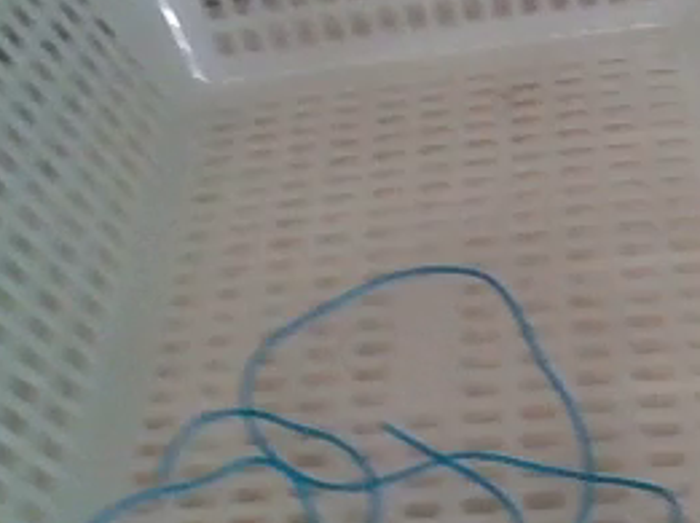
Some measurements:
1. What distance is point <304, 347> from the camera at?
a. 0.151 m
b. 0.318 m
b
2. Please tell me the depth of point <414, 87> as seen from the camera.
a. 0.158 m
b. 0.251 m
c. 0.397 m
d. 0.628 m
c
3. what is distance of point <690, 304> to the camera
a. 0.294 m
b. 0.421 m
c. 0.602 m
a
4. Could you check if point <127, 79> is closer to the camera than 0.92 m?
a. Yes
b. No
a
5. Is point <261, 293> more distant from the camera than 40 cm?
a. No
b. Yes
a
